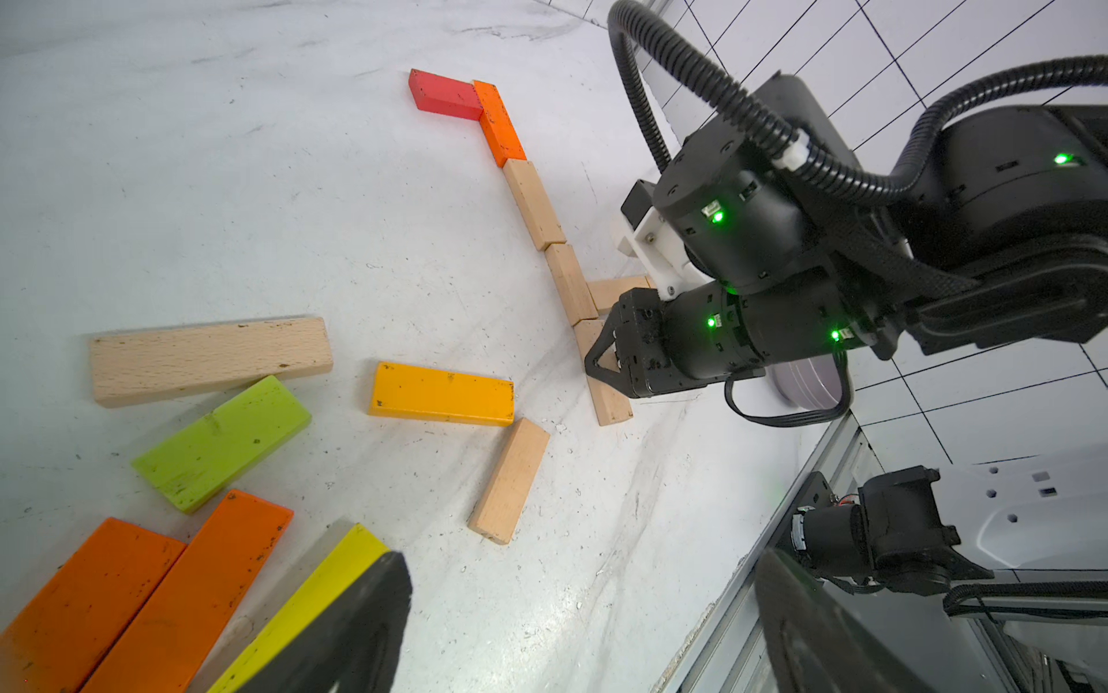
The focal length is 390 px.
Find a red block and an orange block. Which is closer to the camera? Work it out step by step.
Red block: at (448, 97), depth ≈ 35.7 cm
Orange block: at (156, 658), depth ≈ 15.0 cm
Compare the depths: 15.0 < 35.7
Closer: orange block
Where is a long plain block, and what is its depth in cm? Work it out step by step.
Location: (159, 364)
Opposite edges: (208, 326), (214, 391)
Size in pixels = √((214 - 208)² + (391 - 326)²) = 65 px
Real size ≈ 3.1 cm
Depth = focal length · real size / size in pixels = 390 · 3.1 / 65 = 18.6 cm
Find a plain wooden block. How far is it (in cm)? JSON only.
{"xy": [498, 511], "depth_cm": 24.5}
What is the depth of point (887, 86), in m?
0.507
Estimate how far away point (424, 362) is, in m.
0.267
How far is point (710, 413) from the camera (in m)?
0.429
